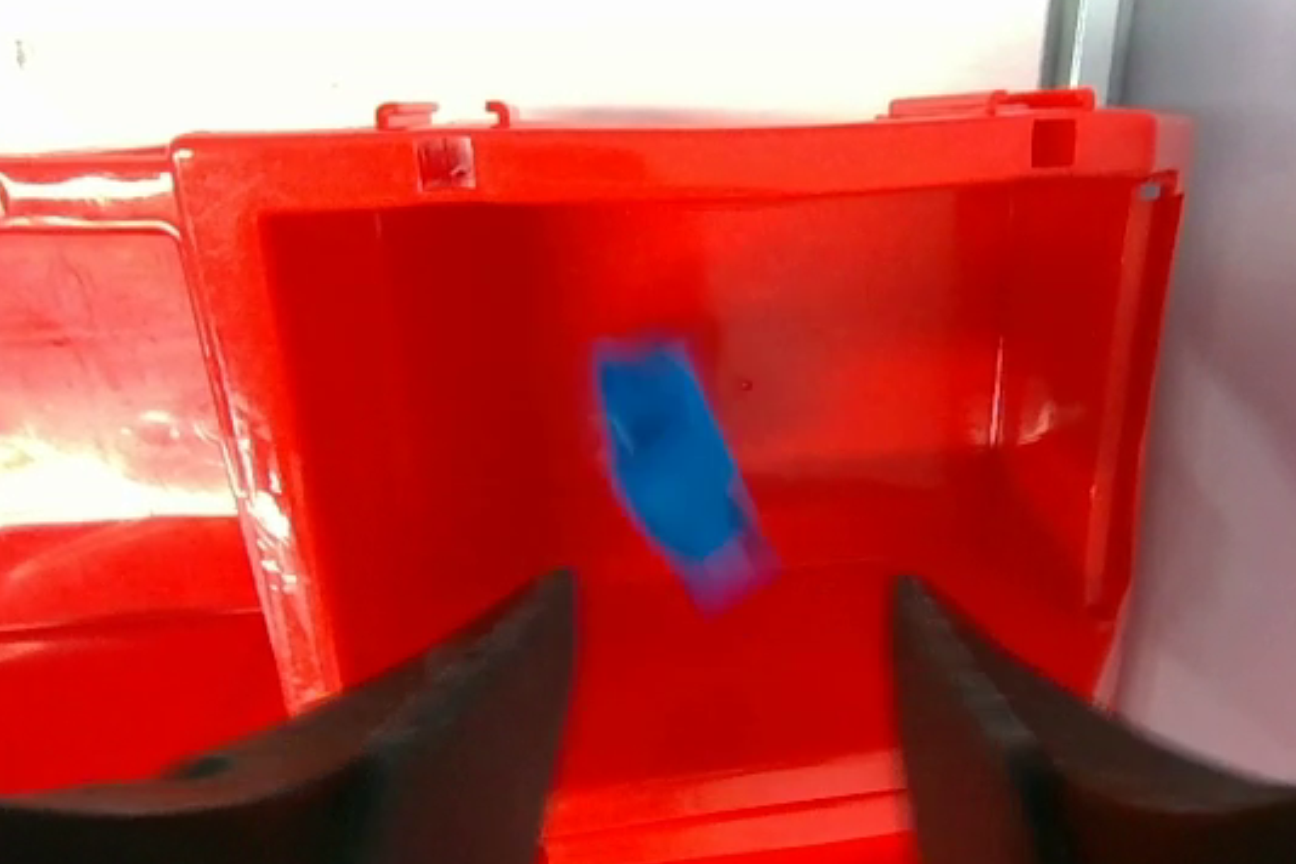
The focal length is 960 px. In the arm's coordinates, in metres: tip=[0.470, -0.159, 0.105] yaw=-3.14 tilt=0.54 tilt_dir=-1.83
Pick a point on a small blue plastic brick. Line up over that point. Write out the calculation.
Small blue plastic brick: pixel (675, 476)
Spot straight below the gripper: (702, 485)
Offset right in the picture ~ -0.005 m
Offset up in the picture ~ 0.002 m
Picture right, in the arm's axes = (cos(yaw), sin(yaw)) = (cos(-3.14), sin(-3.14)) = (-1.000, -0.002)
Picture up, in the arm's axes = (-sin(yaw), cos(yaw)) = (0.002, -1.000)
Move = offset right * picture right + offset up * picture up = -0.005 * (-1.000, -0.002) + 0.002 * (0.002, -1.000) = (0.005, -0.002) m
Goal = tip + move = (0.470, -0.159) + (0.005, -0.002) = (0.475, -0.161) m
Length of the move = sqrt(0.005**2 + (-0.002)**2) = 0.005 m
Lined up already (within 0.02 m)? 0.005 < 0.02, so yes
